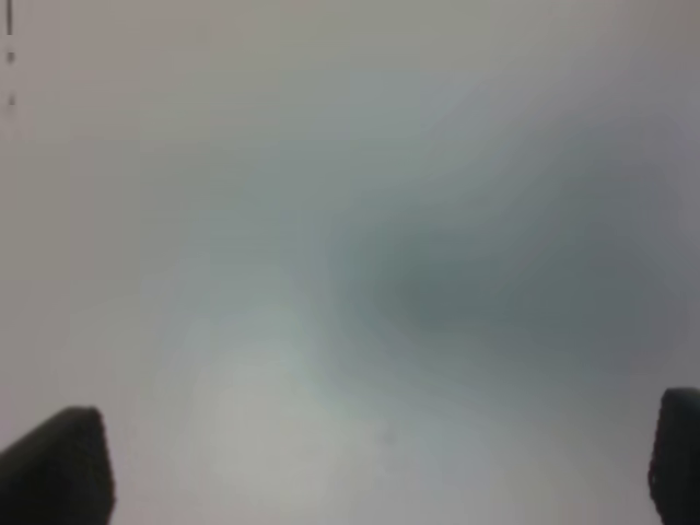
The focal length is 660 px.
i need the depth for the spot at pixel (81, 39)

29.1 centimetres

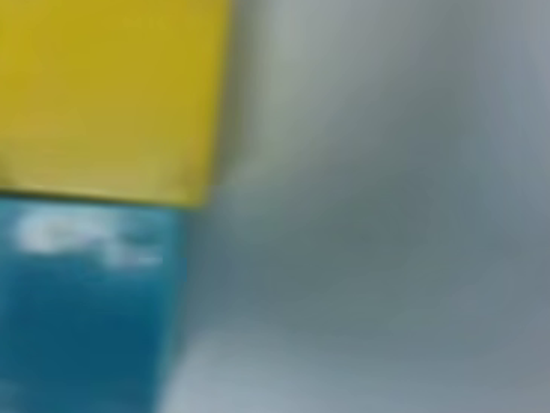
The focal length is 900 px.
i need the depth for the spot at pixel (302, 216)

18.4 centimetres

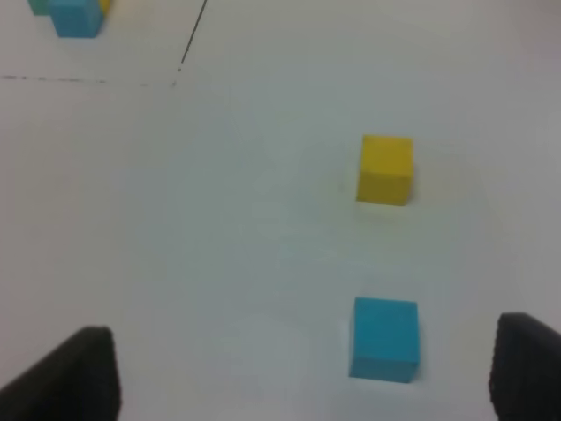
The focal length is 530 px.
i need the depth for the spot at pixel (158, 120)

49.6 centimetres

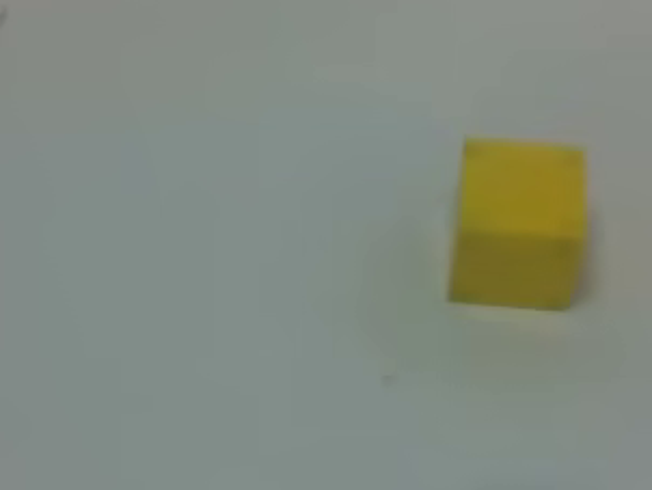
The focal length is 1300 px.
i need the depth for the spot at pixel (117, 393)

40.5 centimetres

